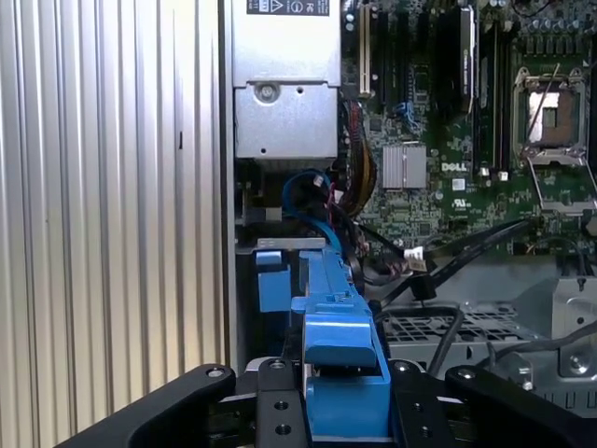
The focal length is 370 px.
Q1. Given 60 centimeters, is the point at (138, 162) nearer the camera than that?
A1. yes

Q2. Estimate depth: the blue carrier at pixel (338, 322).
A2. That's 11.2 centimeters.

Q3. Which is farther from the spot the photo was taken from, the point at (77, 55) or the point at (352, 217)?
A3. It would be the point at (77, 55).

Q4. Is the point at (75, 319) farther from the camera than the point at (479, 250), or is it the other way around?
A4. The point at (75, 319) is the farther one.

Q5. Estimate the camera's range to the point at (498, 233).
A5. I'd estimate 24.2 centimeters.

